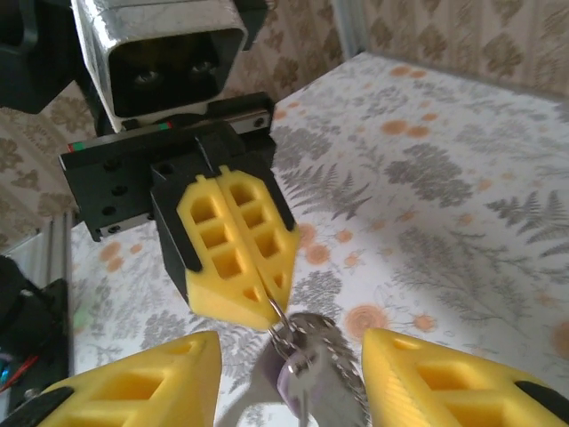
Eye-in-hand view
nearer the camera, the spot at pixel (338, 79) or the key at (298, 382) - the key at (298, 382)
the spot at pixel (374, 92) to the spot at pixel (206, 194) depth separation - 49.5cm
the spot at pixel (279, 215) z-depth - 14.7cm
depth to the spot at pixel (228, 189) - 14.3cm
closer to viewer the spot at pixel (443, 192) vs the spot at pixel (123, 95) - the spot at pixel (123, 95)
